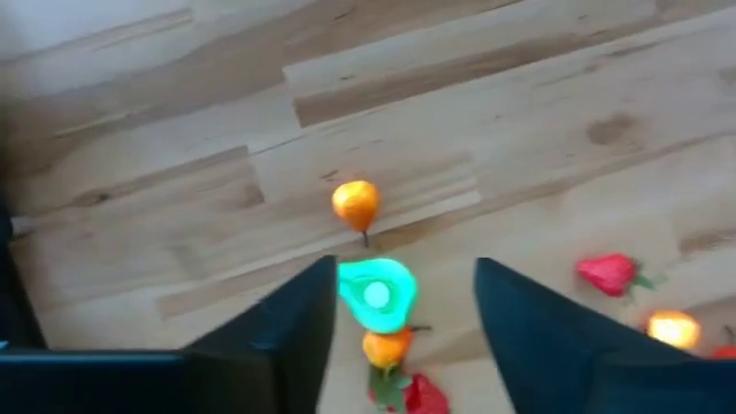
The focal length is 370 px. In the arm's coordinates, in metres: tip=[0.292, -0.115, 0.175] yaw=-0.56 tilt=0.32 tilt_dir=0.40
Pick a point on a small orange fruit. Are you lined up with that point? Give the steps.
Small orange fruit: pixel (355, 204)
Spot straight below the gripper: (346, 220)
Error right in the picture: about 0.006 m
Error up in the picture: about 0.011 m
Picture right, in the arm's axes = (cos(yaw), sin(yaw)) = (cos(-0.56), sin(-0.56)) = (0.847, -0.531)
Picture up, in the arm's axes = (-sin(yaw), cos(yaw)) = (0.531, 0.847)
Move = error right * picture right + error up * picture up = 0.006 * (0.847, -0.531) + 0.011 * (0.531, 0.847) = (0.011, 0.006) m
Goal = tip + move = (0.292, -0.115) + (0.011, 0.006) = (0.303, -0.109) m
Distance to move = sqrt(0.011^2 + 0.006^2) = 0.013 m
Lined up (within 0.02 m)? 0.013 < 0.02, so yes
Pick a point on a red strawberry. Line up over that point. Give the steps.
Red strawberry: pixel (420, 396)
Spot straight below the gripper: (346, 220)
Error right in the picture: about 0.052 m
Error up in the picture: about -0.128 m
Picture right, in the arm's axes = (cos(yaw), sin(yaw)) = (cos(-0.56), sin(-0.56)) = (0.847, -0.531)
Picture up, in the arm's axes = (-sin(yaw), cos(yaw)) = (0.531, 0.847)
Move = error right * picture right + error up * picture up = 0.052 * (0.847, -0.531) + (-0.128) * (0.531, 0.847) = (-0.024, -0.136) m
Goal = tip + move = (0.292, -0.115) + (-0.024, -0.136) = (0.268, -0.251) m
Distance to move = sqrt((-0.024)^2 + (-0.136)^2) = 0.138 m
Lined up before moving (within 0.02 m)? 0.138 >= 0.02, so no
